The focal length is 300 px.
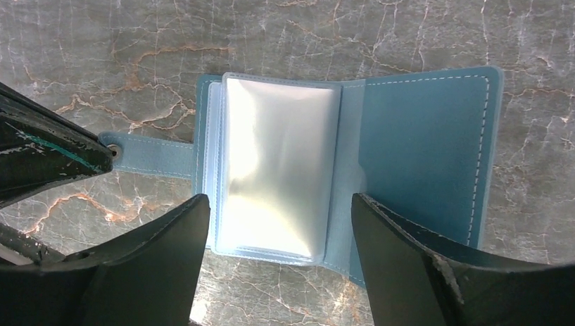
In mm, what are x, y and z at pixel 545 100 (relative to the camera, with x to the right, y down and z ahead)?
(125, -30, 148)

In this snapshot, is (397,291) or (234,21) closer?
(397,291)

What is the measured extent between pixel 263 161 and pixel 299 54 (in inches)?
2.49

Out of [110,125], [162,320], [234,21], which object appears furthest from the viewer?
[110,125]

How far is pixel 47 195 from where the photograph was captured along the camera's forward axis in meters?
0.214

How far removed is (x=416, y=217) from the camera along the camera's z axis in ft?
0.394

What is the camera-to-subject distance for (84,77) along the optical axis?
0.199 meters

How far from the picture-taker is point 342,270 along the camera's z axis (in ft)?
0.528

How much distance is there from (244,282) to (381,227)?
0.115m

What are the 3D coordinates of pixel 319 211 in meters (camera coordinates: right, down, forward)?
(0.017, 0.026, 0.162)

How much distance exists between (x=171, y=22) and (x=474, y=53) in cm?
16.9

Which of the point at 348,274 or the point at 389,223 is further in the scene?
the point at 348,274

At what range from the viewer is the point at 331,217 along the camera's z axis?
0.164m

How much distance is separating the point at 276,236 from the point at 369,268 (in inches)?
2.30

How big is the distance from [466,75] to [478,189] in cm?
3.8

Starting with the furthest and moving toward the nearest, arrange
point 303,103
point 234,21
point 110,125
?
point 110,125, point 234,21, point 303,103

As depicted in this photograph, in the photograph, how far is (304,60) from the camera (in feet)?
0.555

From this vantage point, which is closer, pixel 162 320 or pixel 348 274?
pixel 162 320

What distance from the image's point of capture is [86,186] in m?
0.206

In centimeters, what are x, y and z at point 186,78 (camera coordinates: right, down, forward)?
(-6.1, -5.1, 18.4)

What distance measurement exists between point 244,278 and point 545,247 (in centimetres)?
16.4

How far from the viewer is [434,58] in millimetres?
156

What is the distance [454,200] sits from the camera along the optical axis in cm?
10.6
